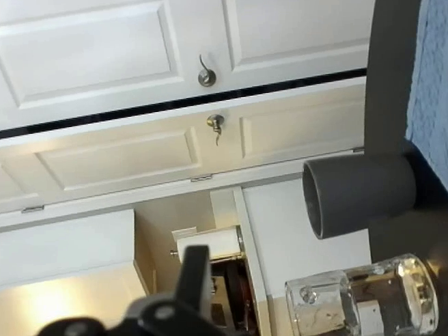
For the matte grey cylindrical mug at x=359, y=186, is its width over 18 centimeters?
no
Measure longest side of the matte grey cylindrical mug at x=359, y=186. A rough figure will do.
about 12 centimeters
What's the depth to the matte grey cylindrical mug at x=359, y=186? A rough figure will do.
about 52 centimeters
